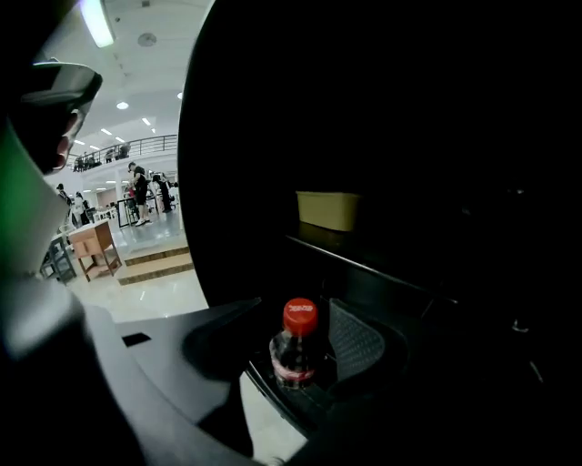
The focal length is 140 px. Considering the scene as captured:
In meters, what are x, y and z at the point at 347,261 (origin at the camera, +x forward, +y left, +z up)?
(0.104, -0.043, -0.023)

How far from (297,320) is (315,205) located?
14.4cm

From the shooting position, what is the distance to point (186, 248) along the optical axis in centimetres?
171.0

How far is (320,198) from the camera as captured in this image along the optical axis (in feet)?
0.57

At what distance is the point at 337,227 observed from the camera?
17.0cm

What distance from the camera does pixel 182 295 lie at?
1095 mm

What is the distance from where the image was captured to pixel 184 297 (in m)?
1.08

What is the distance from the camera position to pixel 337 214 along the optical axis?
6.49 inches

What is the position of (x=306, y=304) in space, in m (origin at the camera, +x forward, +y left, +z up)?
(0.090, -0.009, -0.050)

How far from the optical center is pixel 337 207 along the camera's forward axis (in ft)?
0.53

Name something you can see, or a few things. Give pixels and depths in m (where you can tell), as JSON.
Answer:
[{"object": "yellow box", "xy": [328, 210], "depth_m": 0.171}, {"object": "soda bottle", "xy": [295, 351]}]

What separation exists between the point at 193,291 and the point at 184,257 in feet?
2.37

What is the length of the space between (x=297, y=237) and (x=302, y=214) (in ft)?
0.21

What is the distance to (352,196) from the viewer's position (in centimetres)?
15.1
